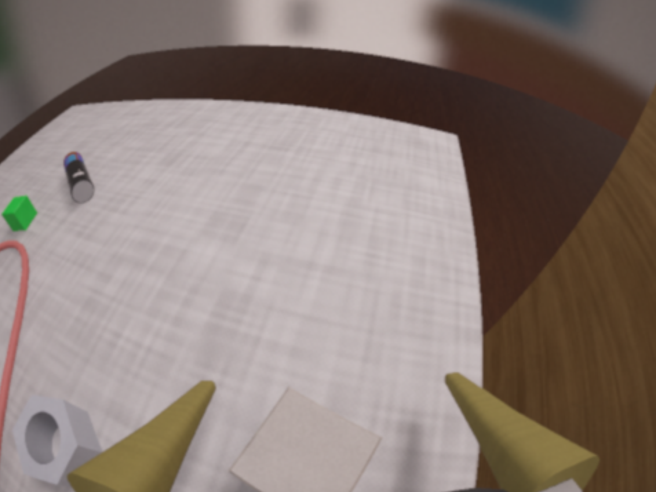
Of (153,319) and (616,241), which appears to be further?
(616,241)

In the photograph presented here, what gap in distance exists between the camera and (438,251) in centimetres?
18.4

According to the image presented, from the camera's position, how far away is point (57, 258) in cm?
16.3

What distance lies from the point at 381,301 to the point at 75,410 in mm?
160

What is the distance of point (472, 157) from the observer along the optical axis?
6.368 feet

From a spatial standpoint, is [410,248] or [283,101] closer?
[410,248]

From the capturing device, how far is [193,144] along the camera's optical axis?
25.6cm

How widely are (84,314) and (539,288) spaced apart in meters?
0.53

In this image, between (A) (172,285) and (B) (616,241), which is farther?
(B) (616,241)

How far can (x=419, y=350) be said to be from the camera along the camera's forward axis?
0.462 feet

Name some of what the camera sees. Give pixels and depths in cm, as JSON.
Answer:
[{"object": "block", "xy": [19, 214], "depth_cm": 16.9}, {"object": "nut", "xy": [43, 433], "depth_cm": 8.5}, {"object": "battery", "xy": [77, 178], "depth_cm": 18.9}, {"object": "cube", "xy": [305, 454], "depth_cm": 8.0}]

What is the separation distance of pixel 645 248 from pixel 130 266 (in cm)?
43.2

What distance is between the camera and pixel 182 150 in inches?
9.77

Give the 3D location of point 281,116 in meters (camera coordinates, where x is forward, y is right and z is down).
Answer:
(0.294, -0.046, -0.129)

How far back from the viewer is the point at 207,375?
127 mm

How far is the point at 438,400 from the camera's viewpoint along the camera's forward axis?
4.88 inches

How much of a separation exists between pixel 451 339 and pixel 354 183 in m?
0.13

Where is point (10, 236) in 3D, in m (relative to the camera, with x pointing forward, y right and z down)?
(0.173, -0.274, -0.010)
